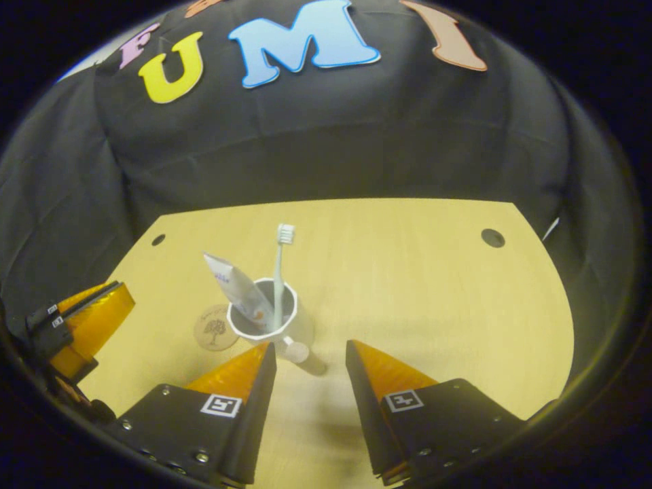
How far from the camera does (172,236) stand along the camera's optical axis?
0.473 m

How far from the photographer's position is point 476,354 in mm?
177

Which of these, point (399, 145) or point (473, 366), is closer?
point (473, 366)

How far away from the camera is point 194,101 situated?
1.407ft

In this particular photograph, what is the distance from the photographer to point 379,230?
0.391 meters

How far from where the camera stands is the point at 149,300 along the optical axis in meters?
0.302

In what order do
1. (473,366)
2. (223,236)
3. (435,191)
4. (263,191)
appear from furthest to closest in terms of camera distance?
(263,191), (435,191), (223,236), (473,366)

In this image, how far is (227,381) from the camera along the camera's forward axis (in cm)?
8.0

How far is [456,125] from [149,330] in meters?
0.793

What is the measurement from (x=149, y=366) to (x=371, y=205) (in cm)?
54.2

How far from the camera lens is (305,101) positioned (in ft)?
1.376

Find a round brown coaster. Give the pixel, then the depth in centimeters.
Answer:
[216,332], 25.2 centimeters

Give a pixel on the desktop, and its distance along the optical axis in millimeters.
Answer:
(415,285), 276 millimeters

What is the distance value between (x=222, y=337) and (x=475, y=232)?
1.526ft

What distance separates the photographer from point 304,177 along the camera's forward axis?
0.562 meters

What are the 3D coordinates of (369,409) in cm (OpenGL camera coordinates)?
(2.2, -8.3, -7.0)

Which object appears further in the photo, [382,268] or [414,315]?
[382,268]

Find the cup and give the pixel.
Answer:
(299,324)

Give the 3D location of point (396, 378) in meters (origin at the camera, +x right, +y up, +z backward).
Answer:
(0.038, -0.075, -0.086)

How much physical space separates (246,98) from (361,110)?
302 mm
